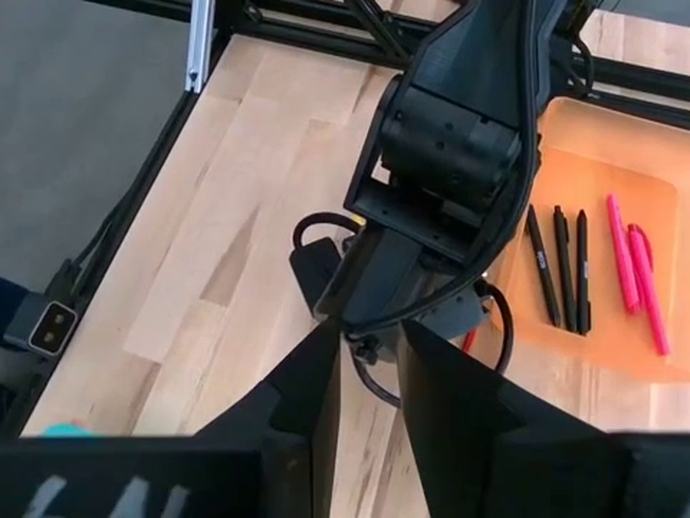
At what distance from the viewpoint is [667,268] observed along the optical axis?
495 millimetres

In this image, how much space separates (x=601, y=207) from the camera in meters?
0.523

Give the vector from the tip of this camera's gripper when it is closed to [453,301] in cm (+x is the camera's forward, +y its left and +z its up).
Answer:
(14.2, -5.1, -0.4)

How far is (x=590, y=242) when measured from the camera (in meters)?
0.505

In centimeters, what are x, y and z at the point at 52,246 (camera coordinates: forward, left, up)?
(139.4, 90.1, 3.8)

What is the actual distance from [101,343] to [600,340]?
1.602 ft

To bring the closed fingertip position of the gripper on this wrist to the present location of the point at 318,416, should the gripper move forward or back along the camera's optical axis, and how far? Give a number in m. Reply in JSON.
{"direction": "back", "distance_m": 0.047}

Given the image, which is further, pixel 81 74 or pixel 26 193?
pixel 81 74

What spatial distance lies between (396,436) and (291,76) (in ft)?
1.451

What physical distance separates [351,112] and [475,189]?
381 millimetres

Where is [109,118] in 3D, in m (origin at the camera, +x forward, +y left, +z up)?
(1.603, 0.829, 0.494)

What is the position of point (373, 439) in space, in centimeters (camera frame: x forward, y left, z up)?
(42.0, -2.5, -16.3)

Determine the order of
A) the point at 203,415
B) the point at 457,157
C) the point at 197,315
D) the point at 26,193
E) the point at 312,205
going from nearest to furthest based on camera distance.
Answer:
the point at 457,157
the point at 203,415
the point at 197,315
the point at 312,205
the point at 26,193

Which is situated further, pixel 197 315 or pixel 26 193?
pixel 26 193

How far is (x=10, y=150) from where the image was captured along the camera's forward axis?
154.0 cm

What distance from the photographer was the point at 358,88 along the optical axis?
0.587 metres

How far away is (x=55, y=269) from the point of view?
4.474ft

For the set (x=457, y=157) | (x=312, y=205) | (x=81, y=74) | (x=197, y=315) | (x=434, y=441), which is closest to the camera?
(x=434, y=441)

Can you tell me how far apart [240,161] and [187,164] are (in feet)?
0.201

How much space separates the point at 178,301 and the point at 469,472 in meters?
0.439

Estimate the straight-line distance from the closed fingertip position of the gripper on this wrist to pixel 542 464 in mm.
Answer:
62

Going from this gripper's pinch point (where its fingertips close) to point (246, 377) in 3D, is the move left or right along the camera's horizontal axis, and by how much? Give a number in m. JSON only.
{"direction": "left", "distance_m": 0.100}

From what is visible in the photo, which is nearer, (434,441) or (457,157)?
(434,441)

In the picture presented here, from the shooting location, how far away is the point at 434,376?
79 millimetres

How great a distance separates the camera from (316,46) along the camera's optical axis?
60.5 centimetres

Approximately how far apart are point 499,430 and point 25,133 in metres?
1.944

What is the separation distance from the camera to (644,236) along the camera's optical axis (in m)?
0.501
